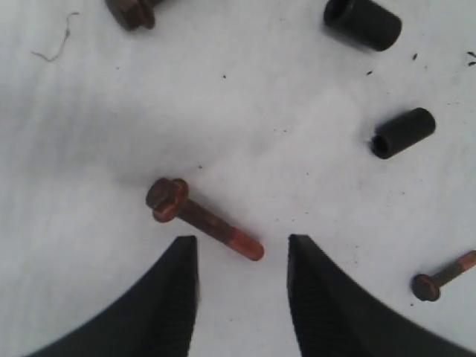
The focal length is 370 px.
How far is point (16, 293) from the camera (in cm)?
15.4
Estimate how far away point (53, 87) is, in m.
0.136
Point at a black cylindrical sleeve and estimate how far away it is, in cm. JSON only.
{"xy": [401, 133], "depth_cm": 20.1}
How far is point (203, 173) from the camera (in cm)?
17.3
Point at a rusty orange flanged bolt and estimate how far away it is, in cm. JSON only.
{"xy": [202, 220], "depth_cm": 17.2}
